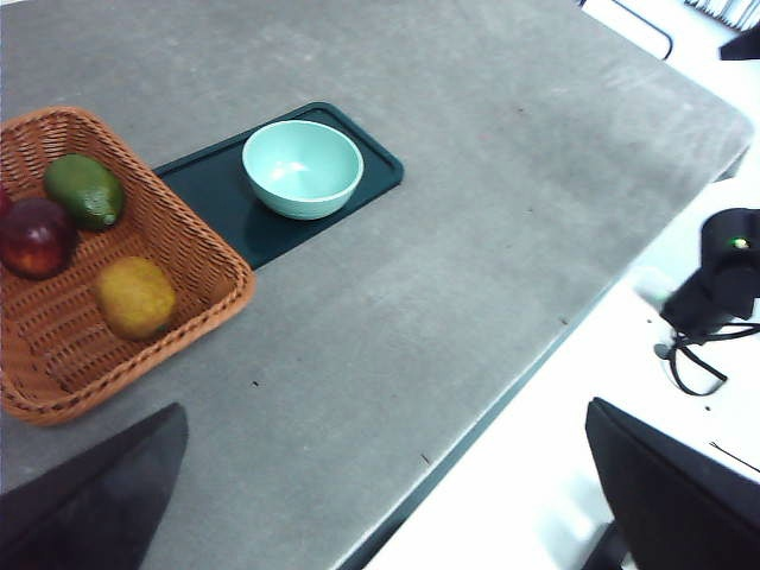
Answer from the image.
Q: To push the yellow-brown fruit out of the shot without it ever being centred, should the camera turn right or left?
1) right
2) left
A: 1) right
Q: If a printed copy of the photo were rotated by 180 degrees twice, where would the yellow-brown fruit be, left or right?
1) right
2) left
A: 2) left
